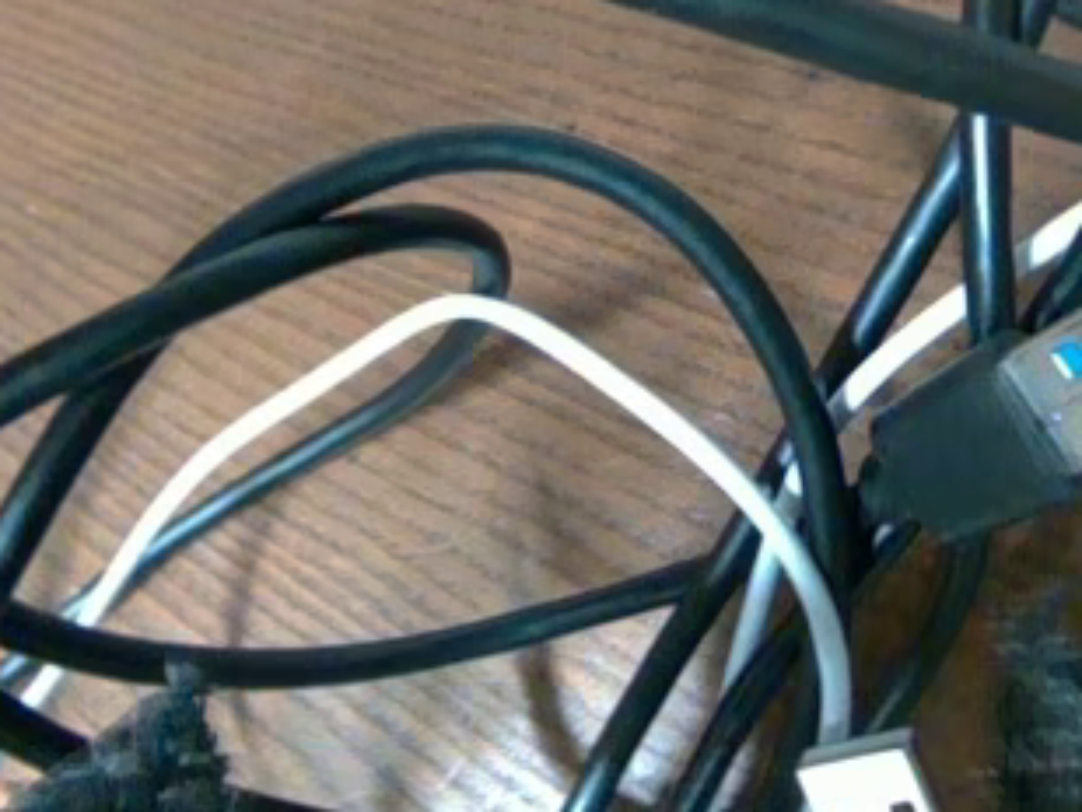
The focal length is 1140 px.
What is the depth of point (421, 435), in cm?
17.4
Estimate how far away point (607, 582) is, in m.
0.156
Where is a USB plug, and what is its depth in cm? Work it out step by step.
Position in the image: (999, 439)
Edge pixels: (987, 343), (1074, 495)
Size in pixels = √((1074 − 987)² + (495 − 343)²) = 175 px
Real size ≈ 1.4 cm
Depth = focal length × real size ÷ size in pixels = 1140 × 1.4 ÷ 175 = 9.1 cm
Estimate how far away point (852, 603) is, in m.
0.116
